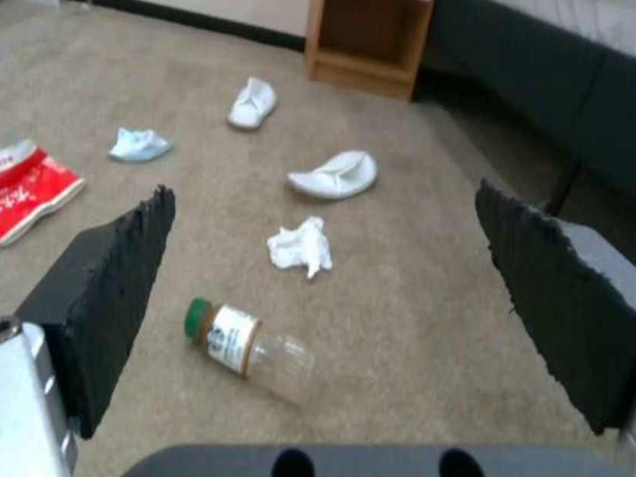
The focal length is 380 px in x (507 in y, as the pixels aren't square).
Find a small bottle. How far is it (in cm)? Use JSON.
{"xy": [272, 360], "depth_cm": 44.5}
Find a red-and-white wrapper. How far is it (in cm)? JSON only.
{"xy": [25, 184], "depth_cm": 60.3}
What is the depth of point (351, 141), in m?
1.062
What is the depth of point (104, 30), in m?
1.339
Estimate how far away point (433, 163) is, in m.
1.056
